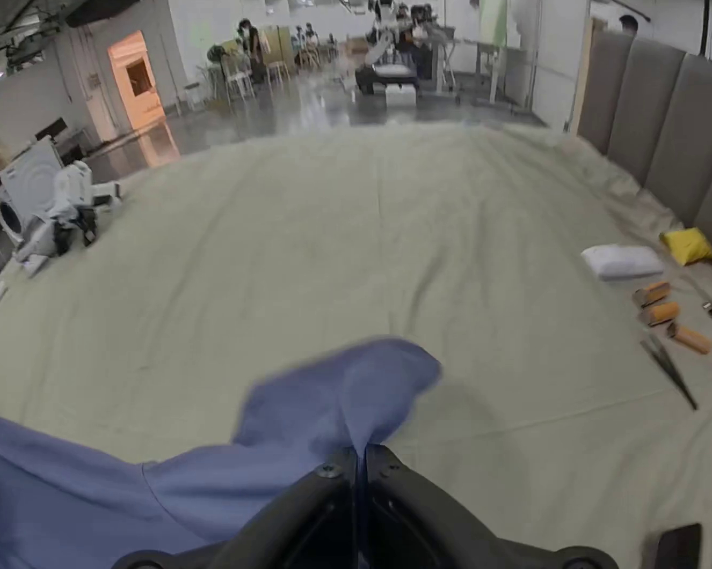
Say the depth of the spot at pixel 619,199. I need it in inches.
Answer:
It's 16.1 inches away.
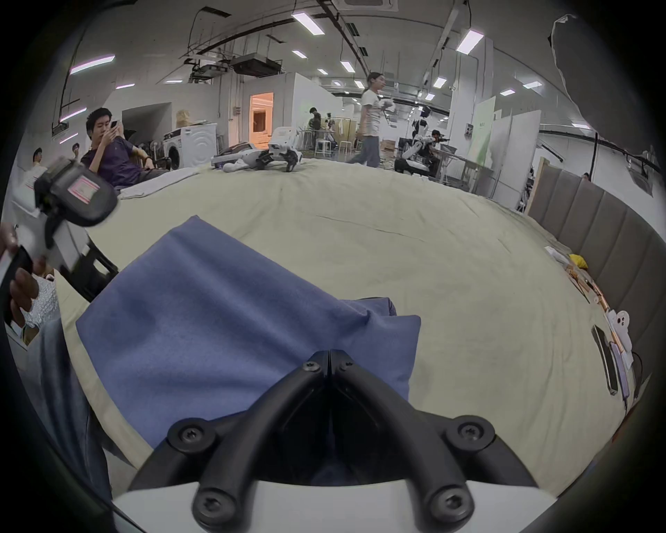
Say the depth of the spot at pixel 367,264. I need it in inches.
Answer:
It's 9.0 inches away.
